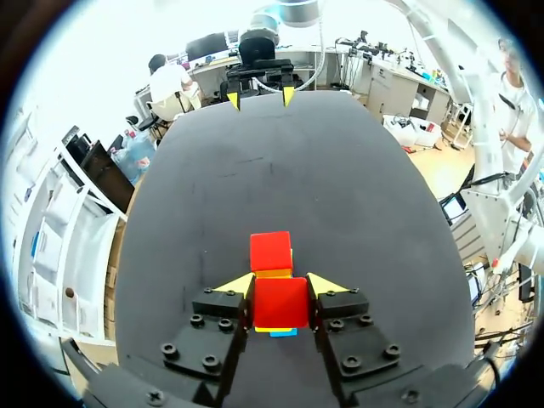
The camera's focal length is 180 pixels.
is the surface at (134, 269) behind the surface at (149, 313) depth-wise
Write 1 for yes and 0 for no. 1
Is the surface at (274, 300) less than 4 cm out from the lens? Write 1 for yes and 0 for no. 0
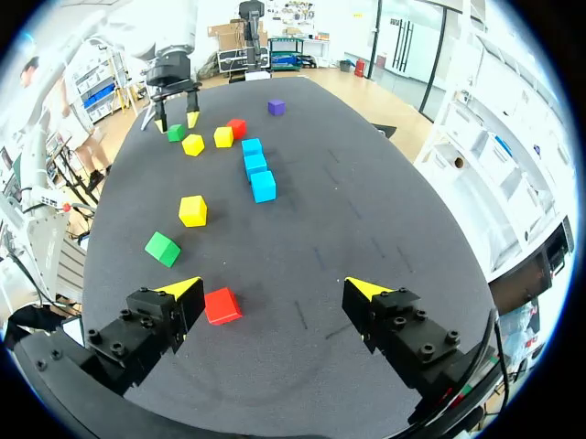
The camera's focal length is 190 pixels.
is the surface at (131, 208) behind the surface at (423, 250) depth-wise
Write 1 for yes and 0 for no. 1
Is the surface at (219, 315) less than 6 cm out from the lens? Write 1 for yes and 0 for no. 0
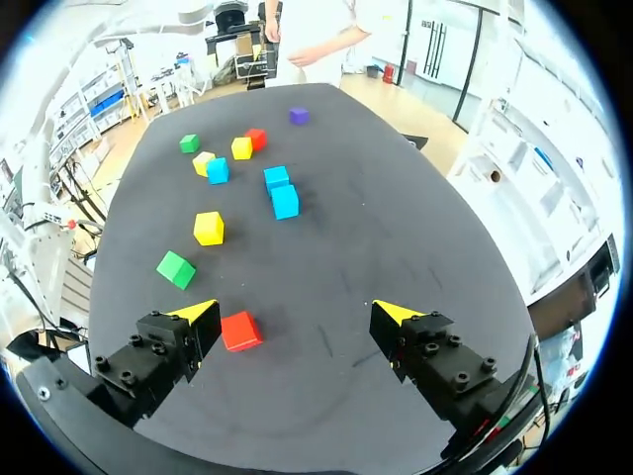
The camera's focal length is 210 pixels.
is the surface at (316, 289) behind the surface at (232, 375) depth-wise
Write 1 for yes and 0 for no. 1
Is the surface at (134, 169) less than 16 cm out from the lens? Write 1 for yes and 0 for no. 0
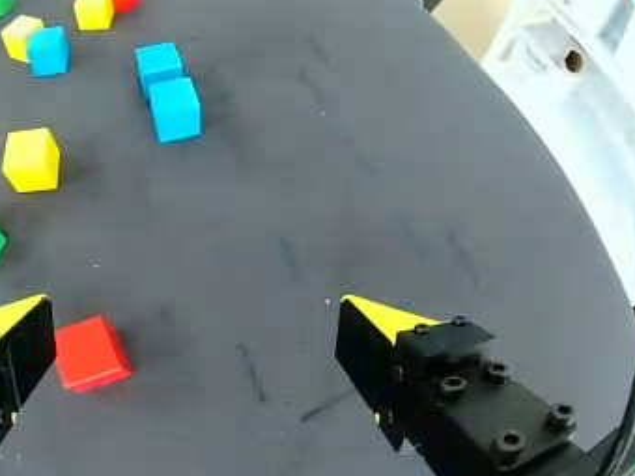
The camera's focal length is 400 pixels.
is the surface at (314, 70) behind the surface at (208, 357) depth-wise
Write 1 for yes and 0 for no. 1
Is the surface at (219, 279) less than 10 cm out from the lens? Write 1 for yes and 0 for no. 0
